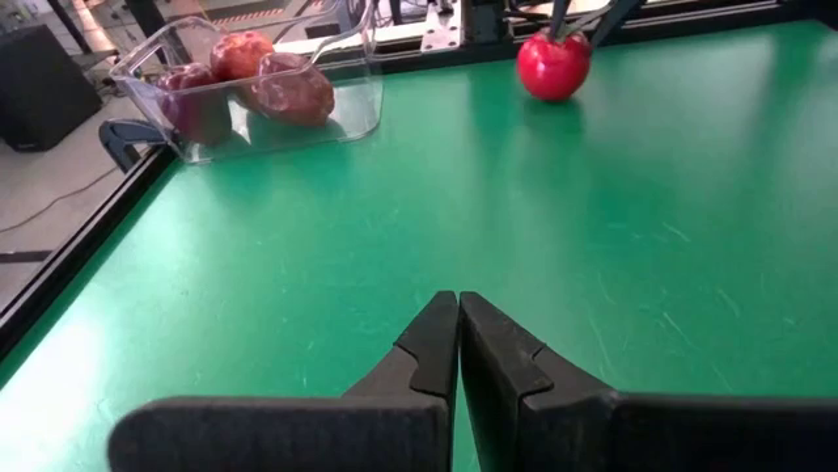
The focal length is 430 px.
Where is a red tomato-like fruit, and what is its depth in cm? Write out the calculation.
Location: (554, 63)
Endpoints: (517, 66), (589, 66)
Apparent size = 589 − 517 = 72 px
Physical size ≈ 6.7 cm
Depth = focal length × physical size / apparent size = 430 × 6.7 / 72 = 40.0 cm
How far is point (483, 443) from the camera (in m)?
0.081
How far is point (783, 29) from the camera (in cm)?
45.6
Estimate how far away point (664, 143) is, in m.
0.354
